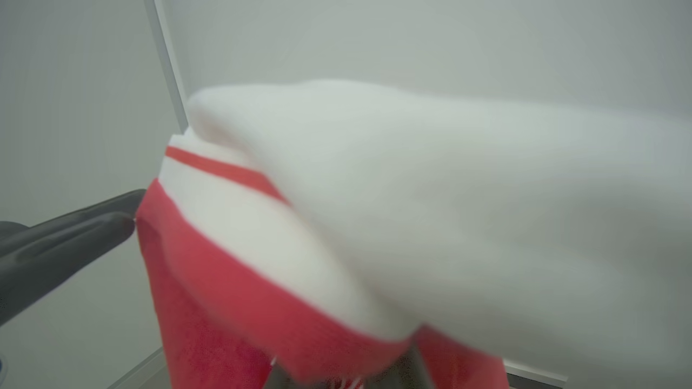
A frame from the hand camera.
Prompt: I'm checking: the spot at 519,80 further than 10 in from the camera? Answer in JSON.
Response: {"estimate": true}

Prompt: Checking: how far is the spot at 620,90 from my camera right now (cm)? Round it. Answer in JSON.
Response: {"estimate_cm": 35}

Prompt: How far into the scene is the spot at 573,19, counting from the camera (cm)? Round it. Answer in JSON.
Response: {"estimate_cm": 35}

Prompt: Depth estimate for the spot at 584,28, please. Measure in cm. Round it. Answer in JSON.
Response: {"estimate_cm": 35}

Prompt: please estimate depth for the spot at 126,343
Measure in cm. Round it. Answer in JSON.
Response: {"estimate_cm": 68}

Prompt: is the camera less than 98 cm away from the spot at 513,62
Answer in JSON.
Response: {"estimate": true}

